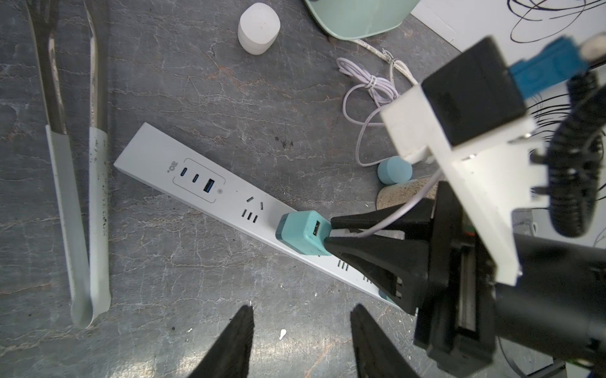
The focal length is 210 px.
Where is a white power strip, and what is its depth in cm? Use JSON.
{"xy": [157, 160], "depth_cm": 18.6}
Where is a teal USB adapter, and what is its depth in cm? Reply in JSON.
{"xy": [300, 237], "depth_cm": 17.6}
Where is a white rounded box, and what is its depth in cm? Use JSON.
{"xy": [259, 27], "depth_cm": 25.8}
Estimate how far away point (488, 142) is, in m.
0.083
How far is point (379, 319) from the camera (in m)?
0.307
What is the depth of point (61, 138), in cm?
17.4
